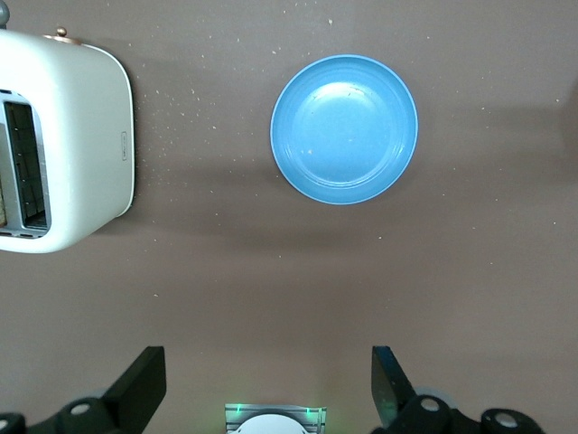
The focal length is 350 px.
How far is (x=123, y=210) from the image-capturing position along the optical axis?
50.0cm

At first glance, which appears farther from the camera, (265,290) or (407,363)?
(407,363)

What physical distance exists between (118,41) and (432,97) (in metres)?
0.425

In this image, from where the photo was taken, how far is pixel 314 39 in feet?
1.491

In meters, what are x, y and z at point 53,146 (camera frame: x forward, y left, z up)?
(0.339, 0.233, 0.072)

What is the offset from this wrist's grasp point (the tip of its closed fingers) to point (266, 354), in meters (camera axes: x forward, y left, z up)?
(0.466, 0.035, -0.180)

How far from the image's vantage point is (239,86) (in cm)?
47.3

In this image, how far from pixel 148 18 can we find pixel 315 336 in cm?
54.3

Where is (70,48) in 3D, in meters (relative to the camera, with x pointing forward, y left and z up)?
(0.367, 0.234, 0.183)

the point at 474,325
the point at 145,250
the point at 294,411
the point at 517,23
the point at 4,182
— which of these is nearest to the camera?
the point at 4,182

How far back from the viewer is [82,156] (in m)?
0.364

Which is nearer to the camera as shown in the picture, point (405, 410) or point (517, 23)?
point (405, 410)

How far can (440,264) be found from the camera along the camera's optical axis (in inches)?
22.38

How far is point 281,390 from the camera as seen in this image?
25.99 inches

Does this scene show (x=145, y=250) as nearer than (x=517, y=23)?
No

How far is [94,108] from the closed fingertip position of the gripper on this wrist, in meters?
0.347

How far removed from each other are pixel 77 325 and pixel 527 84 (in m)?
0.802

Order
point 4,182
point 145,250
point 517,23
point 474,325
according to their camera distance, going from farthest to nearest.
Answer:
point 474,325, point 145,250, point 517,23, point 4,182

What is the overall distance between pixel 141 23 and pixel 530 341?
2.624 ft

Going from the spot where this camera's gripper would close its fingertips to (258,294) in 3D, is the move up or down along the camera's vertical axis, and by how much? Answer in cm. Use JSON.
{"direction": "down", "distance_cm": 6.1}

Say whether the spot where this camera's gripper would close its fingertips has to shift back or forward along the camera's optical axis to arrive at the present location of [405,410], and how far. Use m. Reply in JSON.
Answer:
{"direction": "back", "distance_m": 0.062}

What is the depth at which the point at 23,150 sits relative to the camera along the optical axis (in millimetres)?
363

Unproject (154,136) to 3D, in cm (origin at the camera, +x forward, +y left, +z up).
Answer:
(49.5, 19.5, 11.9)

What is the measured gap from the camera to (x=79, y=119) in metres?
0.353

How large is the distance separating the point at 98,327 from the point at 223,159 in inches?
14.88

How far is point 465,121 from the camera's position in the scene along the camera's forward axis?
49.1 centimetres

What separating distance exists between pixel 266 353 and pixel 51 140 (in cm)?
47.1
